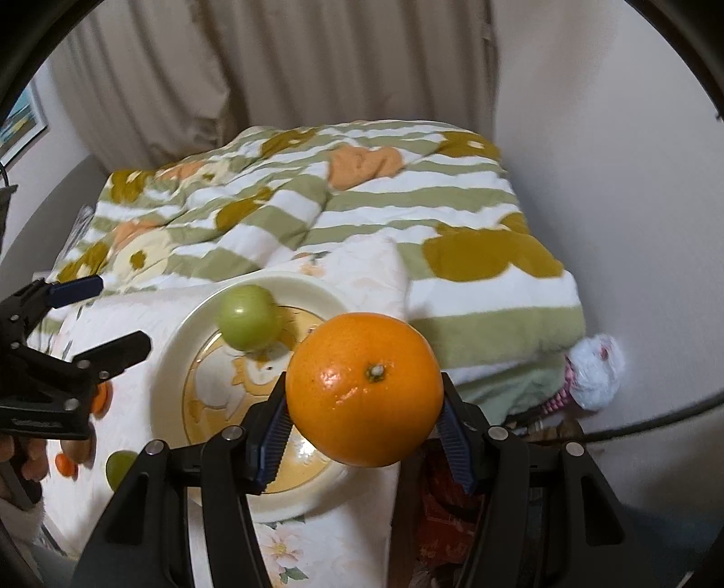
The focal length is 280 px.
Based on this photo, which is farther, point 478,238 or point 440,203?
point 440,203

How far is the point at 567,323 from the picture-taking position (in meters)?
0.308

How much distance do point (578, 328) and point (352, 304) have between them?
330mm

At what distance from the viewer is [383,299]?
0.232 meters

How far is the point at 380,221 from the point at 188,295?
417 millimetres

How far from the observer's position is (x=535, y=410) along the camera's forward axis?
0.543 meters

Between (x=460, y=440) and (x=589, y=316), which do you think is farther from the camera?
(x=589, y=316)

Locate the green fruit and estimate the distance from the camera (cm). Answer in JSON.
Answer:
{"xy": [248, 324], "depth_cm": 19.3}

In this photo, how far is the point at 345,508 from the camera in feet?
0.494

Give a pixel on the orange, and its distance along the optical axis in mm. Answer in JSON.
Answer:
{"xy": [365, 390], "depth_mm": 81}

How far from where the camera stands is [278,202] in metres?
0.574

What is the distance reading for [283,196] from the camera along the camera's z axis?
58.7 centimetres

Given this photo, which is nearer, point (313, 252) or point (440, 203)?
point (313, 252)

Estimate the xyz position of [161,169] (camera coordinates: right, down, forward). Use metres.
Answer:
(-0.988, -0.688, 0.966)

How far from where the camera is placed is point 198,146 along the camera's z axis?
100.9 centimetres

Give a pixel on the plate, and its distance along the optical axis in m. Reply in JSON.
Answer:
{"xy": [180, 357], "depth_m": 0.213}

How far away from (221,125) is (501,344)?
1323mm

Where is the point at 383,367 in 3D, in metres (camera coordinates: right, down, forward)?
(0.006, 0.018, 0.085)

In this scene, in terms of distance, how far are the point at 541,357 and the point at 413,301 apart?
0.215 m

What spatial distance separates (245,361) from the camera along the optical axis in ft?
0.724
